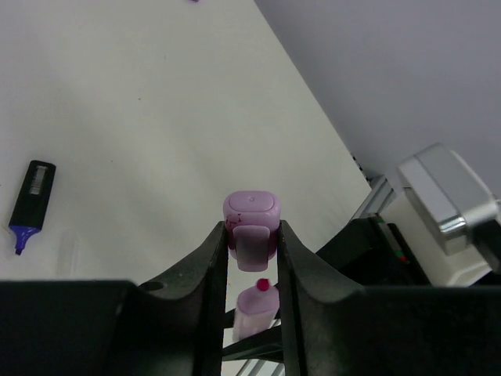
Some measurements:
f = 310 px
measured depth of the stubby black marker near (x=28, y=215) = 30.2 cm
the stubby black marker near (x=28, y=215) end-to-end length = 9.6 cm
